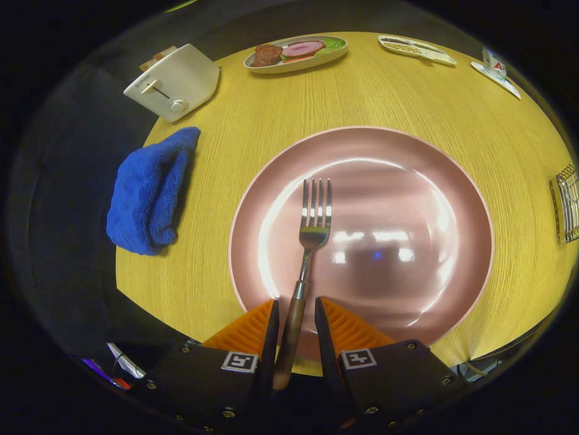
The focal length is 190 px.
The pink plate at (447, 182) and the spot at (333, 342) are 151 millimeters apart.
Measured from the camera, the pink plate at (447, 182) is 112 millimeters away.
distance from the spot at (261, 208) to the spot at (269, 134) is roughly 107 millimeters
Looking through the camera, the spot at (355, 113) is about 176 millimeters away.
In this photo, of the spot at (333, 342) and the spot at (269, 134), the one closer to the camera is the spot at (333, 342).
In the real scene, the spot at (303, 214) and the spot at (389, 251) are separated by 76 millimeters, point to point.
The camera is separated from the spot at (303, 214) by 157 millimeters.
